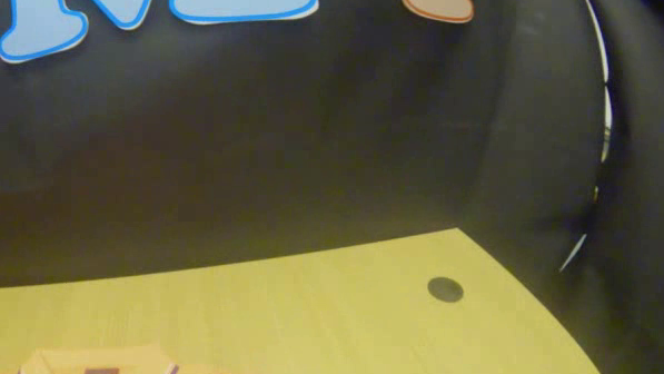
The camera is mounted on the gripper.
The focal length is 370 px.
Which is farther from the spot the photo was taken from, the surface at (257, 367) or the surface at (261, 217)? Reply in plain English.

Between the surface at (257, 367) and the surface at (261, 217), the object deeper in the scene is the surface at (261, 217).

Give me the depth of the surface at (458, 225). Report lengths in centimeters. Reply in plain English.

Seen from the camera, the surface at (458, 225) lies at a depth of 62.5 cm.

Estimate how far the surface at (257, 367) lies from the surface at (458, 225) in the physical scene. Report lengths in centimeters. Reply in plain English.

The vector from the surface at (458, 225) to the surface at (257, 367) has a length of 45.8 cm.

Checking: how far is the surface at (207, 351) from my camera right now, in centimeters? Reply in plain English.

Relative to the camera, the surface at (207, 351) sits at a depth of 31.7 cm.

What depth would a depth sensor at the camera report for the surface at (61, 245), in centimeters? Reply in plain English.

From the viewpoint of this photo, the surface at (61, 245) is 34.7 cm away.

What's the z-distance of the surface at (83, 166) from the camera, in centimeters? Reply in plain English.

The distance between the lens and the surface at (83, 166) is 32.5 cm.

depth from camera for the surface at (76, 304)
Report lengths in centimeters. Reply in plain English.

The surface at (76, 304) lies at roughly 33.6 cm from the camera.

